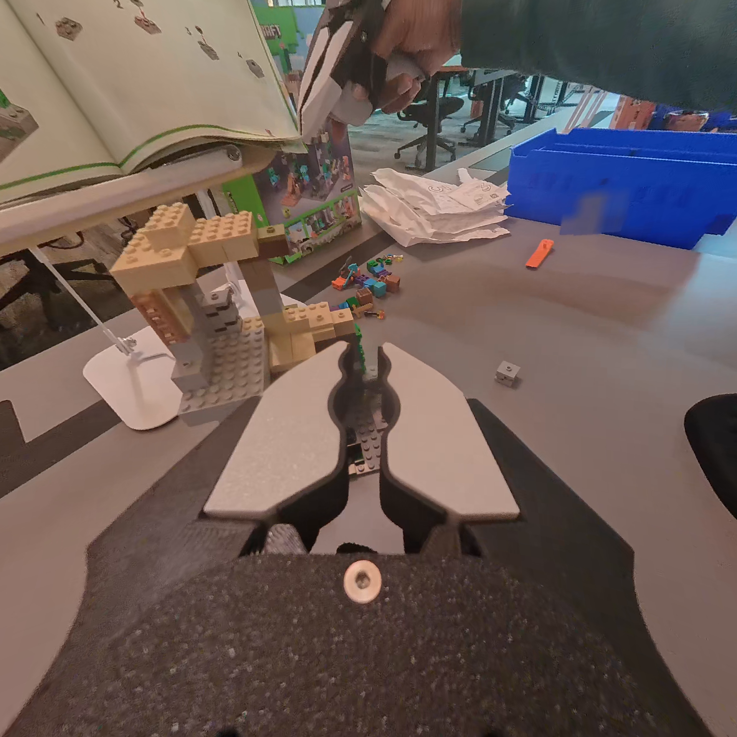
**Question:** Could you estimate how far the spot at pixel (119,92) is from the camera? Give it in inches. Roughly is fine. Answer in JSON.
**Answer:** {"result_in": 8}

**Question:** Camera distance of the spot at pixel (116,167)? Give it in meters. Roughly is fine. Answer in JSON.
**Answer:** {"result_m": 0.23}

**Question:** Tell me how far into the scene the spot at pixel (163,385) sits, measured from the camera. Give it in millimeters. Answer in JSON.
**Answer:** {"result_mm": 319}

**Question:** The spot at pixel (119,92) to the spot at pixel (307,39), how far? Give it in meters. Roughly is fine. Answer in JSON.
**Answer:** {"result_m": 0.30}

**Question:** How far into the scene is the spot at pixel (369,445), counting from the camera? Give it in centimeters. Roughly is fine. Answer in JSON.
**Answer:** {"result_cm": 25}

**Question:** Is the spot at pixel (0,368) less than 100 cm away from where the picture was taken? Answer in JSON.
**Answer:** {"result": false}

